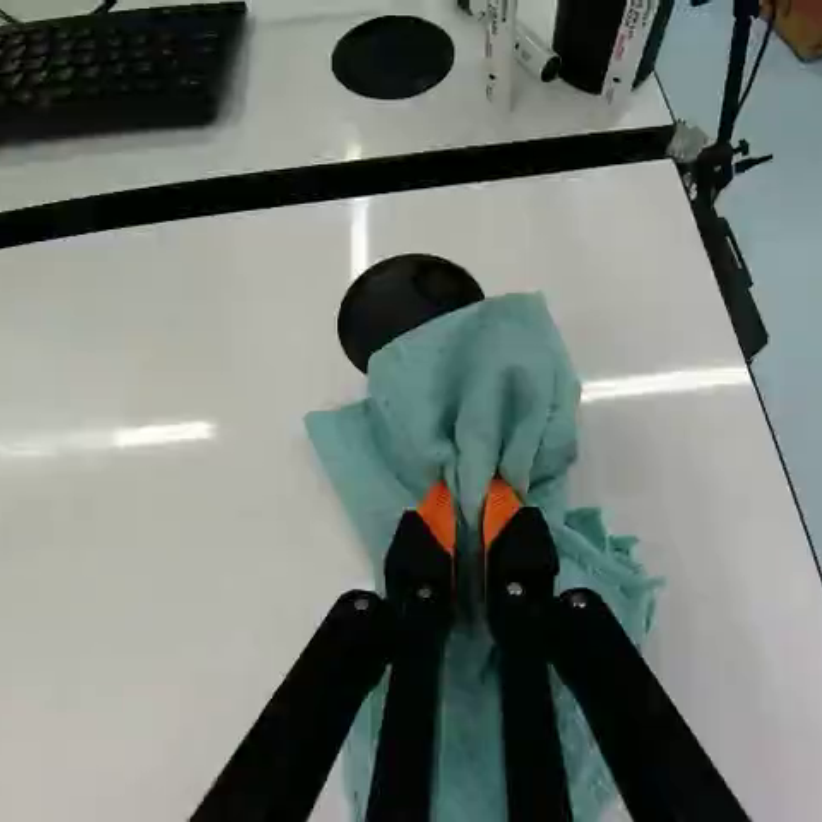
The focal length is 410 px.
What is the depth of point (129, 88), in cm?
26.5
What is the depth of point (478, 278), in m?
0.255
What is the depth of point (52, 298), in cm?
25.6
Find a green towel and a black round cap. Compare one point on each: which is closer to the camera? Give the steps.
Green towel: at (476, 386), depth ≈ 15.7 cm
Black round cap: at (405, 305), depth ≈ 24.9 cm
Depths: 15.7 < 24.9
Closer: green towel
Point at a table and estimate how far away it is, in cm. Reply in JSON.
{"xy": [127, 564], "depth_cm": 21.0}
